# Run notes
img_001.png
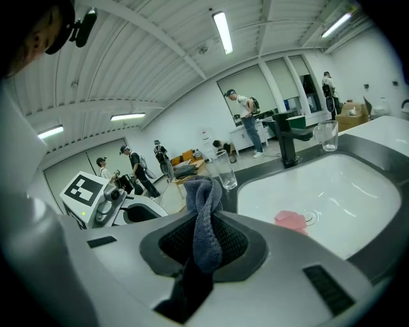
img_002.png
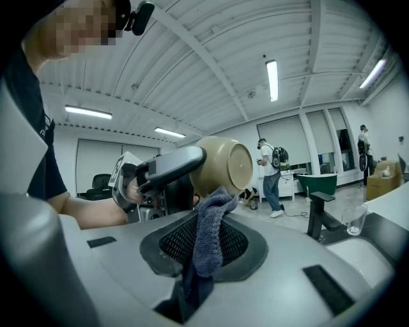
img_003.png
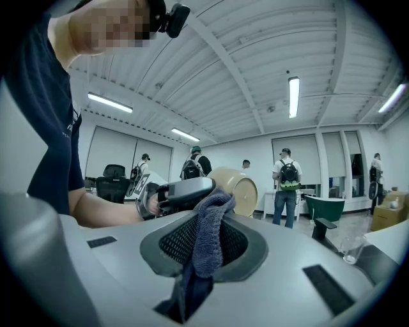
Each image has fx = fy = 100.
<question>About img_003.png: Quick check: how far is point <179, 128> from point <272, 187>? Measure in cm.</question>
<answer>391 cm</answer>
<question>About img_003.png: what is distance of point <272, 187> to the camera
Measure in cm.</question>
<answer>276 cm</answer>
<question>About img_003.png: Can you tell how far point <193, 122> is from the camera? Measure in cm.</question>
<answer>305 cm</answer>
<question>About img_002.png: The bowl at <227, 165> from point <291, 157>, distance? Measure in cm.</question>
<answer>367 cm</answer>
